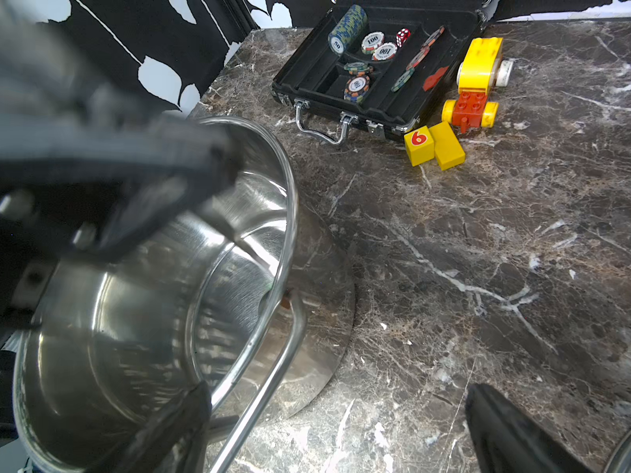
Depth-wise, along the approach, the yellow block lies in front of the fingers by 28.5 cm.
The toy car has a depth from the camera of 30.2 cm.
The side-to-side move that centers the gripper on the toy car is 16.0 cm to the right.
The off-center distance of the yellow block from the gripper centerline is 10.1 cm to the right.
